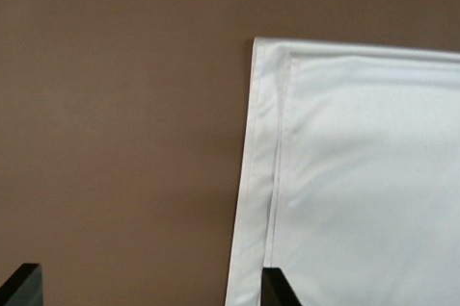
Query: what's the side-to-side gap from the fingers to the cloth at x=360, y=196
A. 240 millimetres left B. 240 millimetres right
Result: B
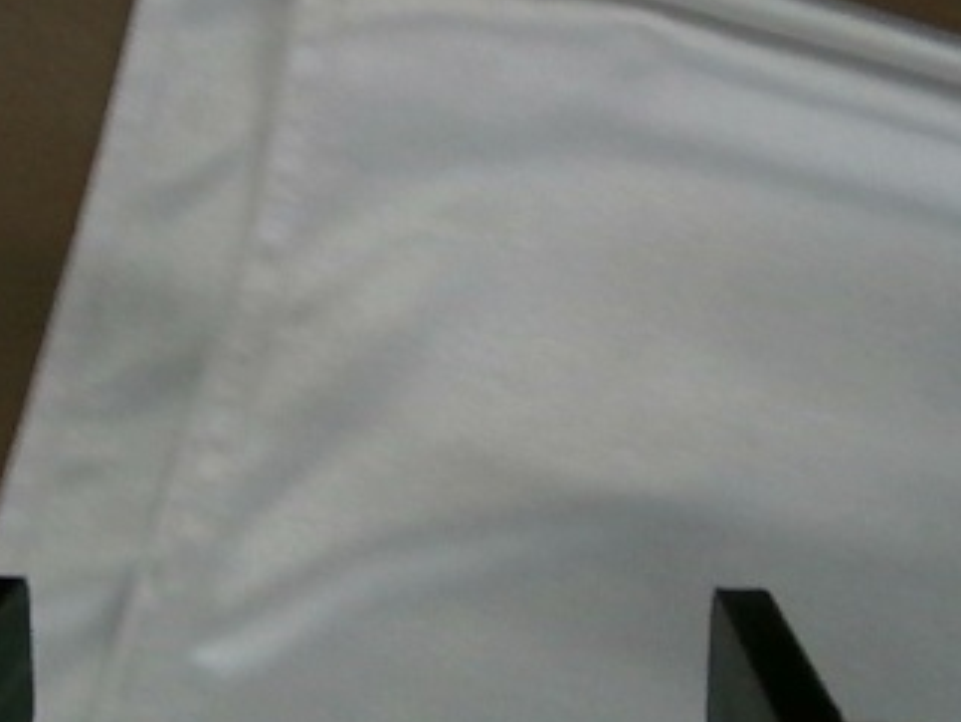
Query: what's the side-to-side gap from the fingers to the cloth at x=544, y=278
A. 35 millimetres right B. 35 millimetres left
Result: A
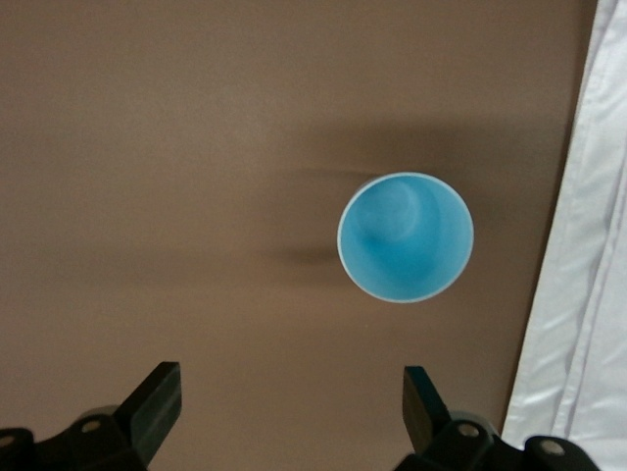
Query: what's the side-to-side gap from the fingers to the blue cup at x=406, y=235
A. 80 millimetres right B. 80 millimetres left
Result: A
